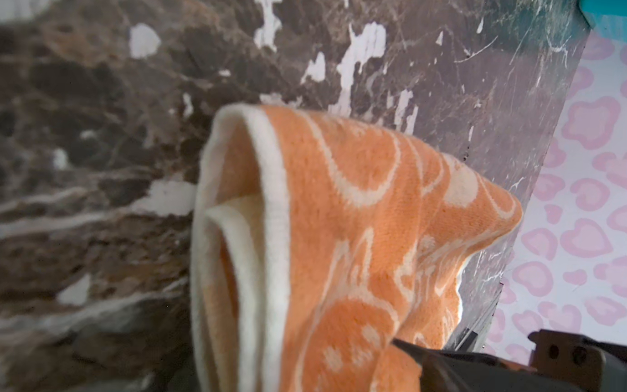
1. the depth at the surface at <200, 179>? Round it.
Approximately 3 in.
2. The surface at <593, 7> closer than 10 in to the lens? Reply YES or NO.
NO.
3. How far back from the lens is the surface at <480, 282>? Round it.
Approximately 18 in.
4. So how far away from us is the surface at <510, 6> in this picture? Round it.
Approximately 8 in.
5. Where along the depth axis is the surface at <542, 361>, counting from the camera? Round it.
Approximately 6 in.
